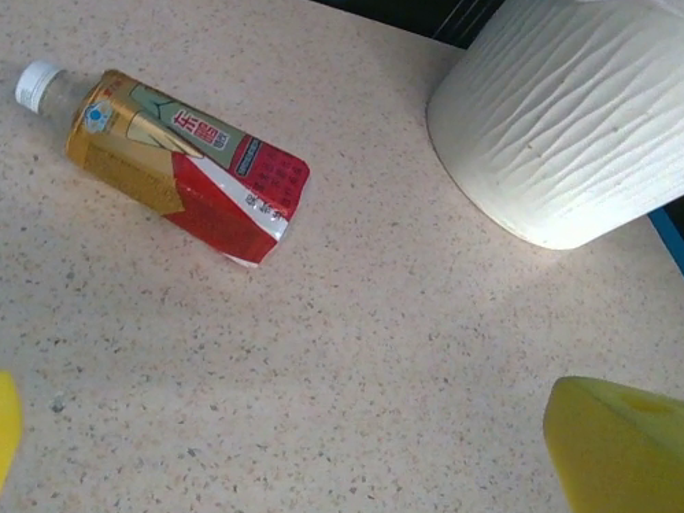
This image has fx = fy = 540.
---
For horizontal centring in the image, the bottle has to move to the right.
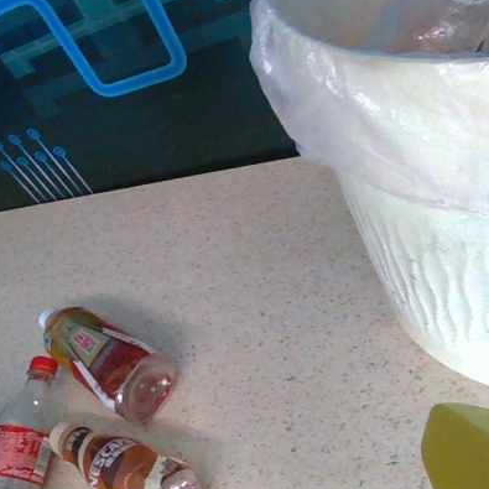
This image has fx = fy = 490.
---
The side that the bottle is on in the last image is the left.
